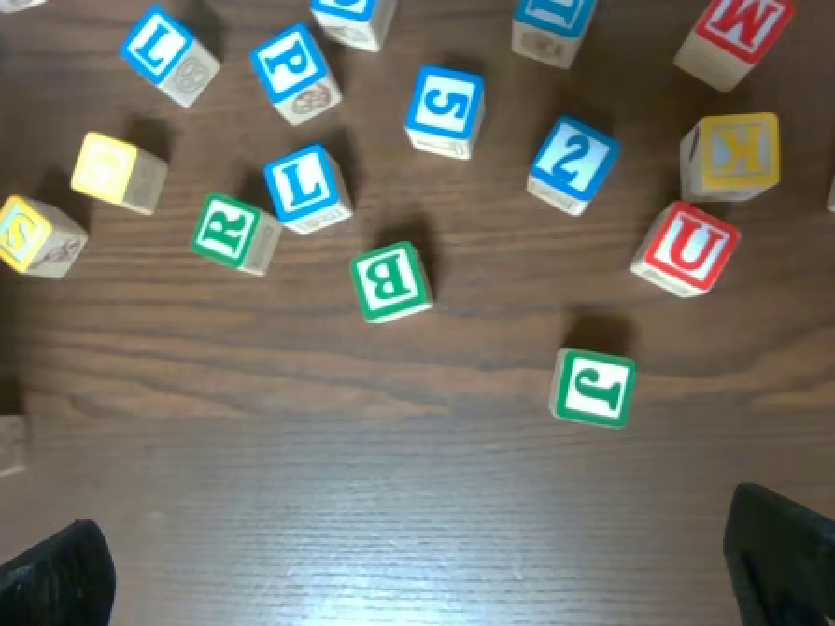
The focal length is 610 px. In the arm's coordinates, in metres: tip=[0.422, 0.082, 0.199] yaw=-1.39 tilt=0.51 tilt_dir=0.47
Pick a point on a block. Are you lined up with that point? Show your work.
Block: pixel (692, 241)
Spot straight below the gripper: (466, 430)
Gap right in the picture ≈ 0.097 m
Gap up in the picture ≈ 0.084 m
Picture right, in the arm's axes = (cos(yaw), sin(yaw)) = (cos(-1.39), sin(-1.39)) = (0.180, -0.984)
Picture up, in the arm's axes = (-sin(yaw), cos(yaw)) = (0.984, 0.180)
Move = gap right * picture right + gap up * picture up = 0.097 * (0.180, -0.984) + 0.084 * (0.984, 0.180) = (0.100, -0.080) m
Goal = tip + move = (0.422, 0.082) + (0.100, -0.080) = (0.522, 0.002) m
Distance to move = sqrt(0.100^2 + (-0.080)^2) = 0.128 m
Lined up (within 0.02 m)? 0.128 >= 0.02, so no
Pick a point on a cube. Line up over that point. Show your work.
Cube: pixel (580, 152)
Spot straight below the gripper: (466, 430)
Gap right in the picture ≈ 0.051 m
Gap up in the picture ≈ 0.124 m
Picture right, in the arm's axes = (cos(yaw), sin(yaw)) = (cos(-1.39), sin(-1.39)) = (0.180, -0.984)
Picture up, in the arm's axes = (-sin(yaw), cos(yaw)) = (0.984, 0.180)
Move = gap right * picture right + gap up * picture up = 0.051 * (0.180, -0.984) + 0.124 * (0.984, 0.180) = (0.131, -0.028) m
Goal = tip + move = (0.422, 0.082) + (0.131, -0.028) = (0.553, 0.054) m
Distance to move = sqrt(0.131^2 + (-0.028)^2) = 0.134 m
Lined up to begin with (within 0.02 m)? 0.134 >= 0.02, so no
